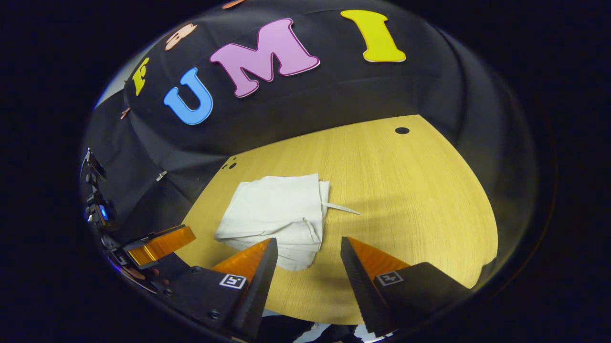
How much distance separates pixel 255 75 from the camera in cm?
45.3

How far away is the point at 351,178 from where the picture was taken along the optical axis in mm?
423

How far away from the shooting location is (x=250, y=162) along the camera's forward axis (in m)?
0.774

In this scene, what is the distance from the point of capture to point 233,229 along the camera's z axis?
39.9cm

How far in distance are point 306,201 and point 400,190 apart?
23.4 cm

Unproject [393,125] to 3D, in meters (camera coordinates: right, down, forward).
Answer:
(0.362, -0.239, 0.533)

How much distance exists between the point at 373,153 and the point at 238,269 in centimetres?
49.0

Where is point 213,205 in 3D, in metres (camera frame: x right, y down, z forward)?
(-0.424, 0.154, 0.592)

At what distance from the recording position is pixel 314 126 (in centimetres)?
67.5

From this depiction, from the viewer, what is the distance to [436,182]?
272mm

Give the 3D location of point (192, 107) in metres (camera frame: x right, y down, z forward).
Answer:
(-0.596, -0.400, 0.554)

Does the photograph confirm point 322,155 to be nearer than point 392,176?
No

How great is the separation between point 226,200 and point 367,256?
61.3 cm

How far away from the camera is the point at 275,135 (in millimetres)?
721

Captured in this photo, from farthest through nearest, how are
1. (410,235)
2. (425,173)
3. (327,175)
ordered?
(327,175) → (425,173) → (410,235)

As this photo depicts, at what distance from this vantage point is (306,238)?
289 millimetres

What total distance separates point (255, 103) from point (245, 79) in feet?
0.449

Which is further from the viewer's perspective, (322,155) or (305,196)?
(322,155)

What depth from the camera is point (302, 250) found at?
28.1cm

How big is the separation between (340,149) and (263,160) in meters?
0.383

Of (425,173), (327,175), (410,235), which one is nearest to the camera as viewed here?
(410,235)

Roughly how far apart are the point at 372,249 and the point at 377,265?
0.085 feet
